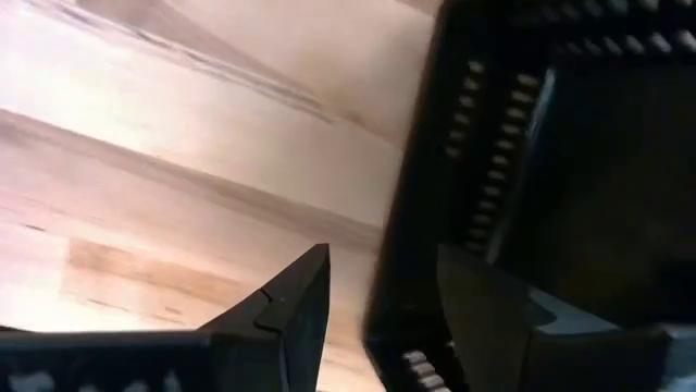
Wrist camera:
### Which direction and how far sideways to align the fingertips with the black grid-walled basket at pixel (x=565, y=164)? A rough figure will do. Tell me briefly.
Should be 0.08 m right.

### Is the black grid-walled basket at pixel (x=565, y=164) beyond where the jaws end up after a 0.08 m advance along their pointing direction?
No.

